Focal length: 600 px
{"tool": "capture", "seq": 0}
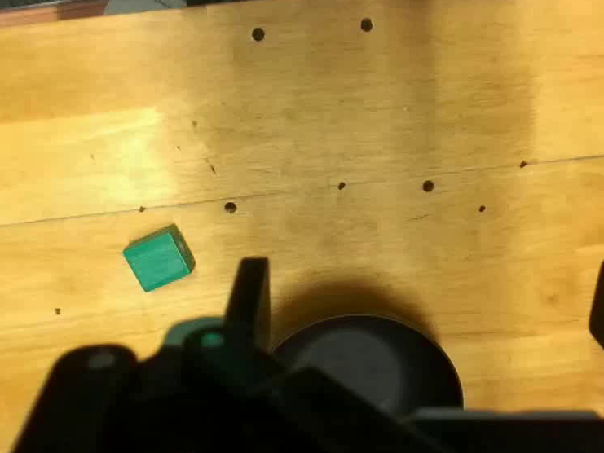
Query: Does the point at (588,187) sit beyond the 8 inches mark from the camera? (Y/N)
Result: Y
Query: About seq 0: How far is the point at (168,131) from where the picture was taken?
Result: 18.7 inches
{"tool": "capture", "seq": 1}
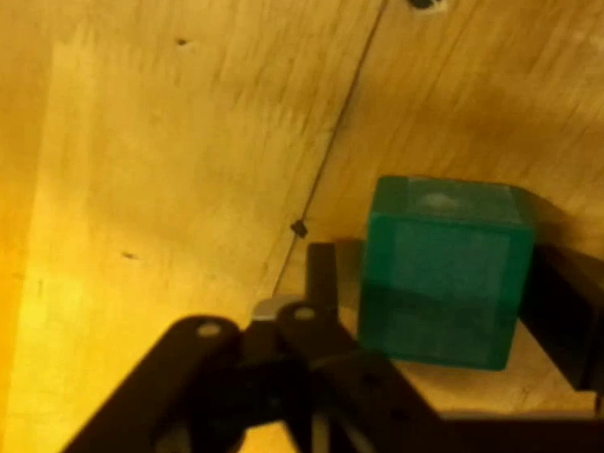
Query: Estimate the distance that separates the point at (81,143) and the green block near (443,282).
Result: 4.4 inches
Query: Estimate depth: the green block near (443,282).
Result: 5.5 inches
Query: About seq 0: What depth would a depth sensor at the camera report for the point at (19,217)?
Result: 19.3 inches
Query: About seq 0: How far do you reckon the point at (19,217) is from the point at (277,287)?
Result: 8.4 inches
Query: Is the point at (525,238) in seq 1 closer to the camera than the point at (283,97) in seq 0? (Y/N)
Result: Y
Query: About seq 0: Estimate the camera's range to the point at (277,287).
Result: 19.6 inches
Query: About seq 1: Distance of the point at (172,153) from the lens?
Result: 6.9 inches
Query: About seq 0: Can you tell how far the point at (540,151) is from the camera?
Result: 18.8 inches
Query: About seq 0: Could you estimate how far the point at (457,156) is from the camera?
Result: 18.9 inches
